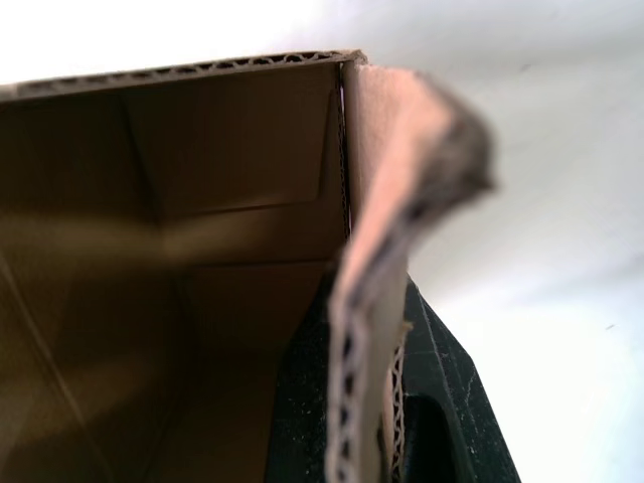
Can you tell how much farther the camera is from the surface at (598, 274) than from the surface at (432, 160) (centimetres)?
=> 10 centimetres
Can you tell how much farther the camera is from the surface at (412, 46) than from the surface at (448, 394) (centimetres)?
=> 7 centimetres
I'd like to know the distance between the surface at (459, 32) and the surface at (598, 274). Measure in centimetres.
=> 11 centimetres
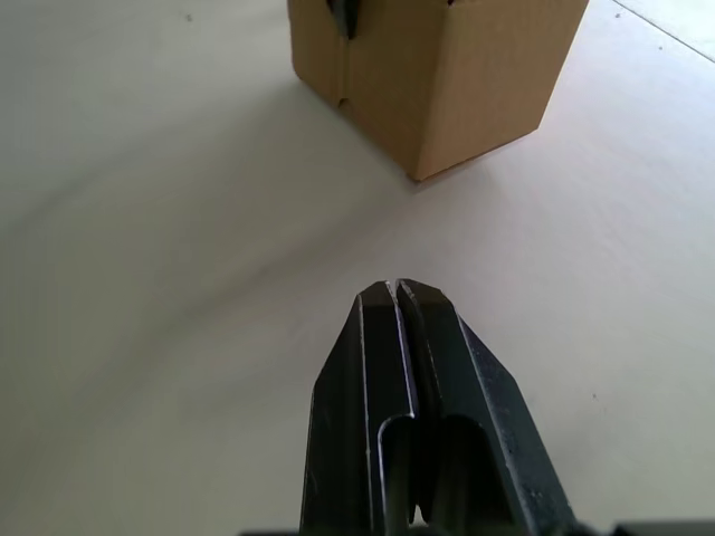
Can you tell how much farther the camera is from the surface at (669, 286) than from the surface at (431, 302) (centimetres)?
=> 9 centimetres
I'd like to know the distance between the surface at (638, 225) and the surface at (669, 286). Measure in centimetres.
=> 3 centimetres
